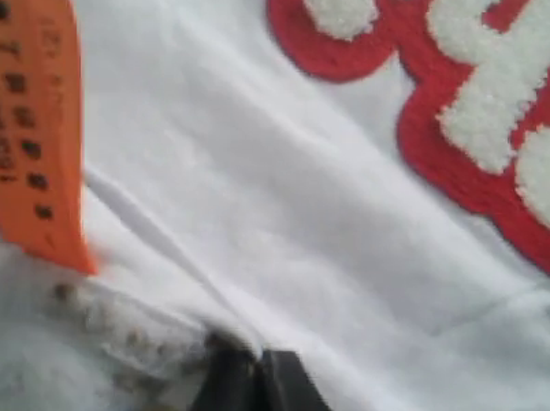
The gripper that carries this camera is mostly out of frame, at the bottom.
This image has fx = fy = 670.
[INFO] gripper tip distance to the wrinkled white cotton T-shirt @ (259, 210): 58 millimetres.
